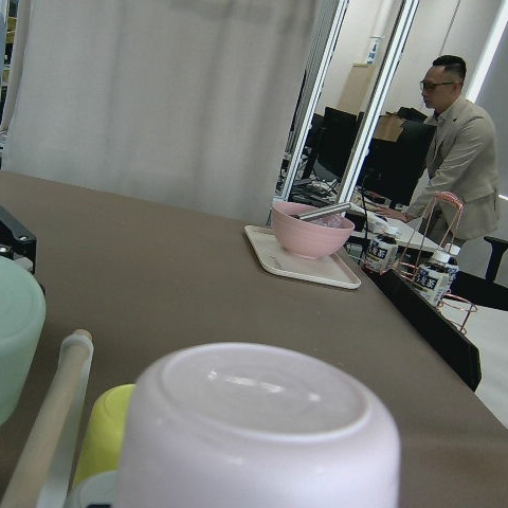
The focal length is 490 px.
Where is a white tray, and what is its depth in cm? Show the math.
Location: (327, 270)
Edges: (252, 244), (358, 284)
Size in pixels = sqrt((358 - 252)^2 + (284 - 244)^2) = 113 px
Real size ≈ 25.4 cm
Distance from the camera = focal length * real size / size in pixels = 490 * 25.4 / 113 = 110.1 cm
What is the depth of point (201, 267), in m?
0.960
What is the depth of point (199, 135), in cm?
189.2
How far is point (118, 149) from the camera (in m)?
1.894
